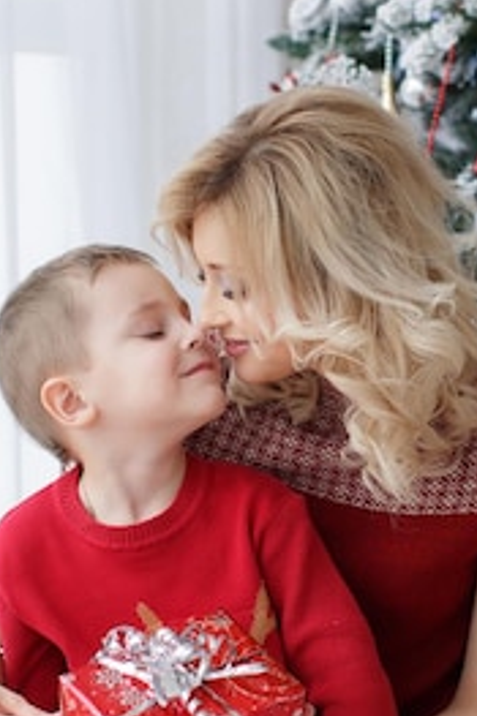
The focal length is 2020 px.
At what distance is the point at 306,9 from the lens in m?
2.97

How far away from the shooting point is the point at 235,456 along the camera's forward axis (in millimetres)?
2217

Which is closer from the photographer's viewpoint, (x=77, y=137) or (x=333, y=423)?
(x=333, y=423)

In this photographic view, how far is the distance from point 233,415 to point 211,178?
0.27m

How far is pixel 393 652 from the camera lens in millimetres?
2223

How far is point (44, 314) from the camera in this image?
2.02 meters

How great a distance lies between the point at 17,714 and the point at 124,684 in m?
0.13

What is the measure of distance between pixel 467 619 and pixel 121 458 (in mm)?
483

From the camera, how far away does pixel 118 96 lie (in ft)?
10.9

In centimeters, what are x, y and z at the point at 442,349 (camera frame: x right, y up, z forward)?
(21, 1, 206)

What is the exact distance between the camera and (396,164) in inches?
83.3

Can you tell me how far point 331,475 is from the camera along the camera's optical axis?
7.19 feet

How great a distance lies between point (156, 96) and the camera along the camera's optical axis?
134 inches

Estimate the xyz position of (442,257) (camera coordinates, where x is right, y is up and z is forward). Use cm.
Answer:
(22, 11, 213)

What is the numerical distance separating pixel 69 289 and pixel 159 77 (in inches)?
57.4

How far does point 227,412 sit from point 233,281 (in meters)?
0.19

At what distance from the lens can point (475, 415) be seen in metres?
2.15

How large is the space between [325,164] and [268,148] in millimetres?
67

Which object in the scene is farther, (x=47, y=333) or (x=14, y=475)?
(x=14, y=475)

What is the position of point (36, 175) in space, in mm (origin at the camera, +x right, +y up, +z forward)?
(-328, 298, 3316)

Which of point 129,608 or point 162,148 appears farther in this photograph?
point 162,148
